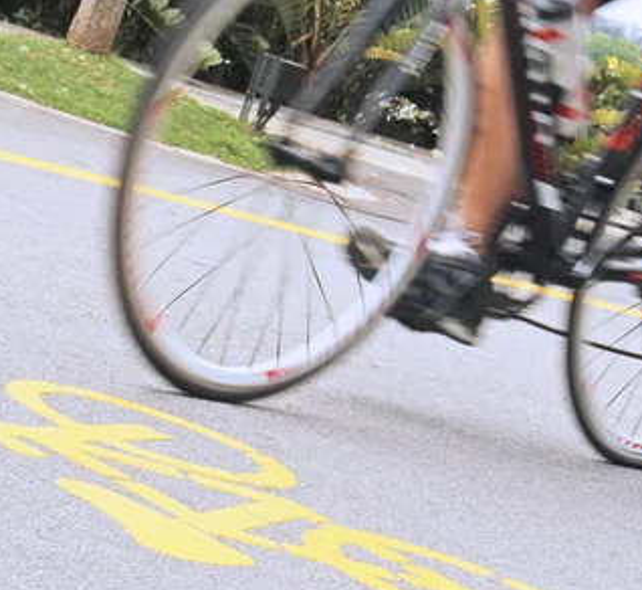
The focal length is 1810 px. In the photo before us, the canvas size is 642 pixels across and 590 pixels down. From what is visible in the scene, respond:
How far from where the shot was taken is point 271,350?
157 inches

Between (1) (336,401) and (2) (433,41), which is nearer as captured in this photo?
(2) (433,41)

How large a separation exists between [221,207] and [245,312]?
242mm

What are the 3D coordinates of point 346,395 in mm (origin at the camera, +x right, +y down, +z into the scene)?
(62, 244, 4438)

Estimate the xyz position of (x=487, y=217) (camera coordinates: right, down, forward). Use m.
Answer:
(0.35, -0.16, 3.79)

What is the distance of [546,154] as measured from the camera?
12.3 feet

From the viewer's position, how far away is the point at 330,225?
380 cm

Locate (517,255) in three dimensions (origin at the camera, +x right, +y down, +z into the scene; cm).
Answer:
(42, -8, 383)

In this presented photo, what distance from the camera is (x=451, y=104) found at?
373 cm

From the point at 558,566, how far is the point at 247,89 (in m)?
1.18

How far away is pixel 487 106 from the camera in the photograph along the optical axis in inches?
147

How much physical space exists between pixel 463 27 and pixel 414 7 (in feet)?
0.38

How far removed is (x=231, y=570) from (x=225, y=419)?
905mm

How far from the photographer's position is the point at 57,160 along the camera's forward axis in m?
7.20

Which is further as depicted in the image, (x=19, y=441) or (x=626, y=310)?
(x=626, y=310)

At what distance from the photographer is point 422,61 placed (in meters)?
3.64

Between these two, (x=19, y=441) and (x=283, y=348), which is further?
(x=283, y=348)

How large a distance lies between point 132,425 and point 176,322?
0.36 m

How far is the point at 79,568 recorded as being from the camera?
109 inches

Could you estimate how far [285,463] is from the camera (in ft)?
11.9

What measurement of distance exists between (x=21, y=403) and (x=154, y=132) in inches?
23.3
